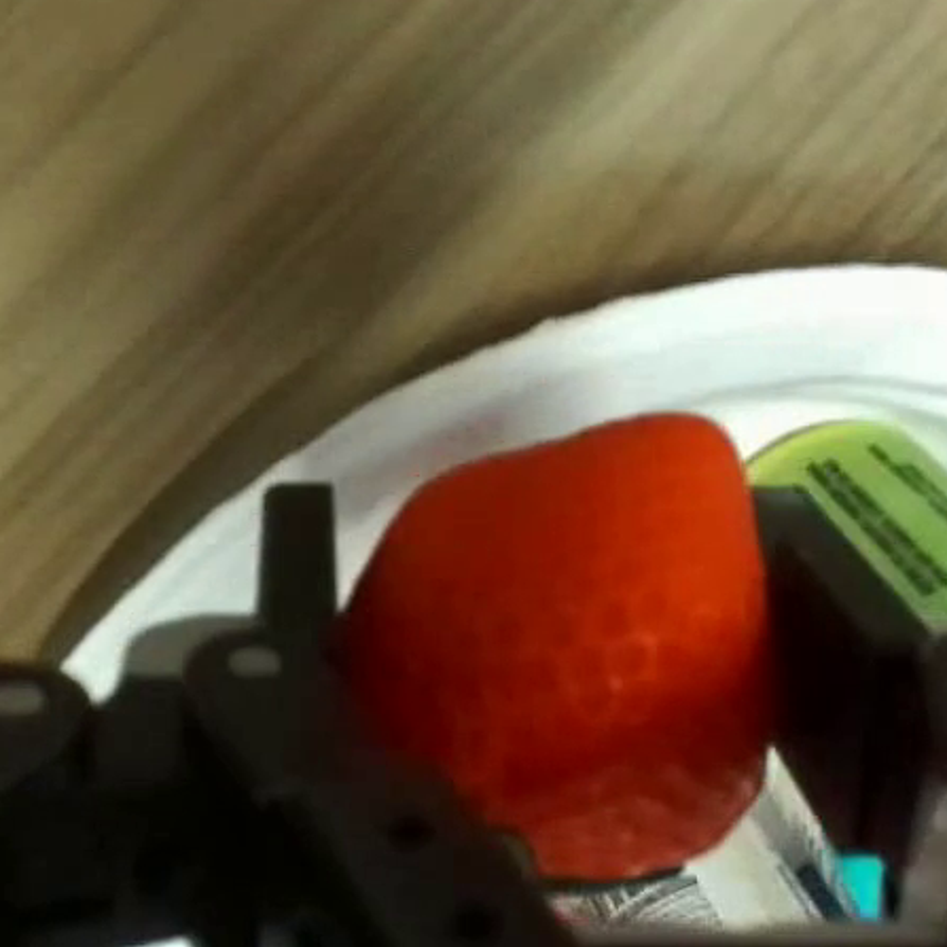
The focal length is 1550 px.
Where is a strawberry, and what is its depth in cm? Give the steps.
Position in the image: (556, 619)
Opposite edges: (512, 452), (618, 878)
Span in the image = sqrt((618 - 512)**2 + (878 - 452)**2) = 439 px
True span ~ 4.1 cm
Depth = focal length * true span / span in the image = 1550 * 4.1 / 439 = 14.5 cm
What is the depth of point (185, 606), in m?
0.187
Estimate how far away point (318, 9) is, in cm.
17.6
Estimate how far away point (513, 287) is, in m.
0.202
